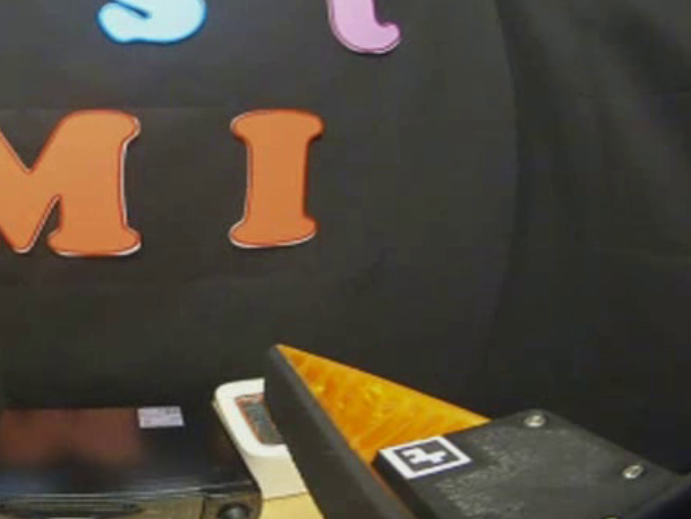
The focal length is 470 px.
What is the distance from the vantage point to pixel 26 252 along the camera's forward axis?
0.743 meters

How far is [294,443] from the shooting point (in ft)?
0.457

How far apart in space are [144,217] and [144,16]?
0.418 metres

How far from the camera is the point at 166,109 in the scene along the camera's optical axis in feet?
2.693

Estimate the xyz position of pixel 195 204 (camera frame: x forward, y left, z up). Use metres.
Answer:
(0.905, 0.327, 0.118)

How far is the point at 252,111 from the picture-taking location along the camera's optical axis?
912mm

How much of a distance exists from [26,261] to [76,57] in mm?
433

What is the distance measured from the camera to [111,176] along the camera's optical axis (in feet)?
2.607

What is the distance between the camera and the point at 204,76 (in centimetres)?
84.4

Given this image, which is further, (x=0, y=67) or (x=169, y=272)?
(x=169, y=272)

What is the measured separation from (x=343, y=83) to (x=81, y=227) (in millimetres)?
684

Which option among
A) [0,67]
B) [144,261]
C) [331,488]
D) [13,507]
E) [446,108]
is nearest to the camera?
[331,488]

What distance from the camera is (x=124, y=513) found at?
1.446 feet

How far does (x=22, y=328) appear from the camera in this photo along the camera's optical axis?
77.4 centimetres

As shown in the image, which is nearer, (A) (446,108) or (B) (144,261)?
(B) (144,261)

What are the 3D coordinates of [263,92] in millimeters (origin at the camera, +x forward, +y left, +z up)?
(915, 168, 350)

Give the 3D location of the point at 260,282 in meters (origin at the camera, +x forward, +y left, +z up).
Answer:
(1.018, 0.201, -0.047)

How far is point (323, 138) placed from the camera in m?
1.013

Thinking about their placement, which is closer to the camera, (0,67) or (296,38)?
(0,67)

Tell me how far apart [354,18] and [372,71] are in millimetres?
135

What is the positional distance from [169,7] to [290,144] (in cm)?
38.8

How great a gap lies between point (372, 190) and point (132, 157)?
58.9 centimetres

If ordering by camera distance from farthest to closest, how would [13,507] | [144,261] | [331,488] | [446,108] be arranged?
[446,108], [144,261], [13,507], [331,488]
